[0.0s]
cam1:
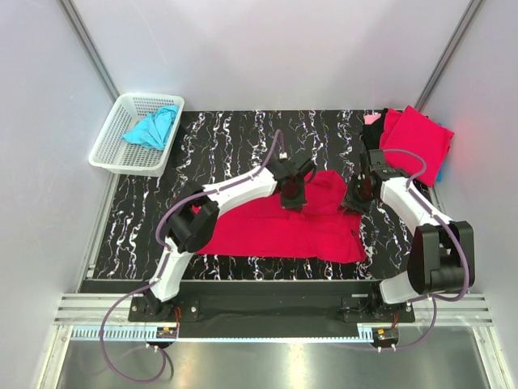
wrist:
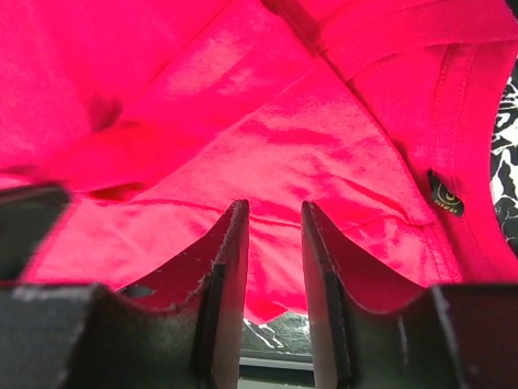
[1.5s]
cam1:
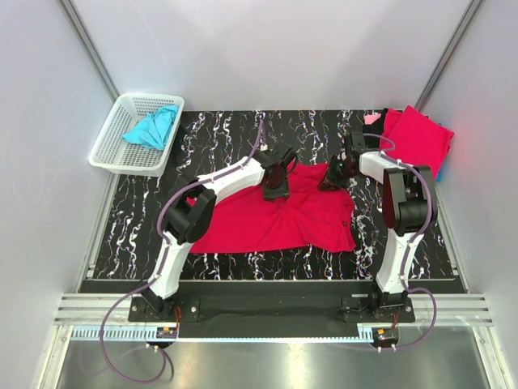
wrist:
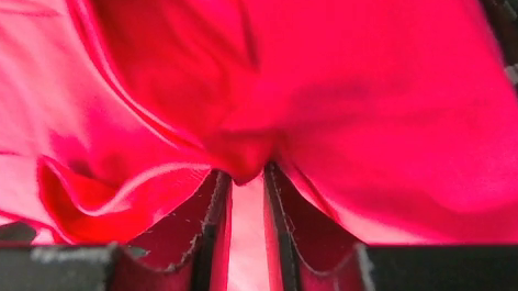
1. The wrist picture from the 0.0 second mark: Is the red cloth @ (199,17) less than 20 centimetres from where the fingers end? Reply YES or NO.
YES
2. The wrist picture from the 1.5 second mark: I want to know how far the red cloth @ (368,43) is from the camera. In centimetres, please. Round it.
11
